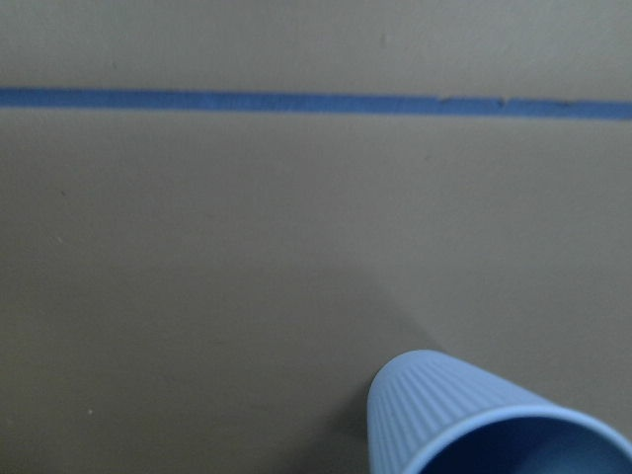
Along the camera's viewing axis, the spot at pixel (75,38) is twenty-two centimetres out.
The camera sees the spot at pixel (357,360) at a depth of twenty-three centimetres.
By my estimate, the spot at pixel (356,207) is twenty-three centimetres from the camera.
The estimated distance from the spot at pixel (357,360) to the spot at pixel (75,38) is twenty-one centimetres.
